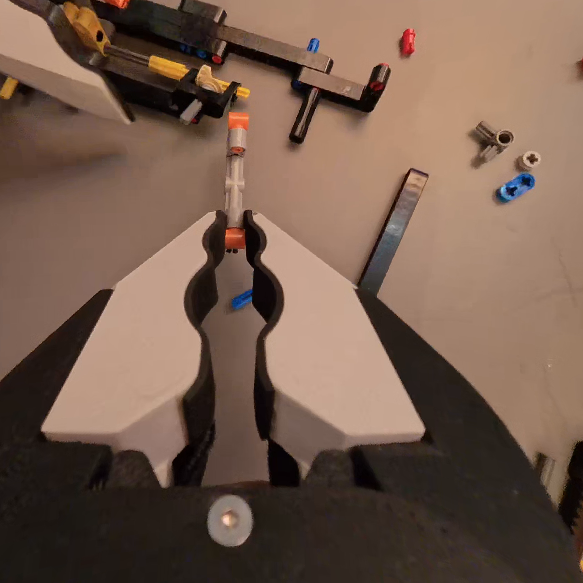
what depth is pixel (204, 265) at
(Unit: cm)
9.9
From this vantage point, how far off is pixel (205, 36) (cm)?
16.6
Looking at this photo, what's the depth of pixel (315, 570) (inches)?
2.0
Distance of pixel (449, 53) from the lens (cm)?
18.4
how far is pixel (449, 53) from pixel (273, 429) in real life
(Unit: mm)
190
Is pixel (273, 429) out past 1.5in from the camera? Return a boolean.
True
